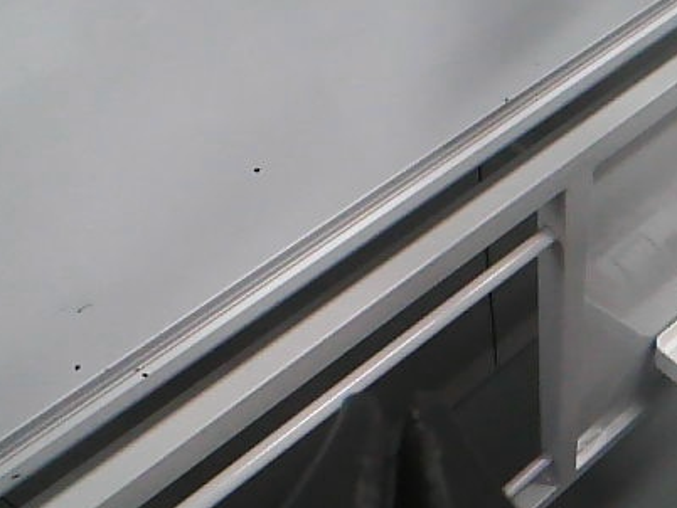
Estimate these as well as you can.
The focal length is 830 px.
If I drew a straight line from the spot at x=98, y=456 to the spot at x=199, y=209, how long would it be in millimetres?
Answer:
114 mm
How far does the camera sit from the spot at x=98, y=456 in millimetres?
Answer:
321 mm
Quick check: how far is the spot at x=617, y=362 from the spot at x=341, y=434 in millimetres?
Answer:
557 mm
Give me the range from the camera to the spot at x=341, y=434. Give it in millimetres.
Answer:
98 mm
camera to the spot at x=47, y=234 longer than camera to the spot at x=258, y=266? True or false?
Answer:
false
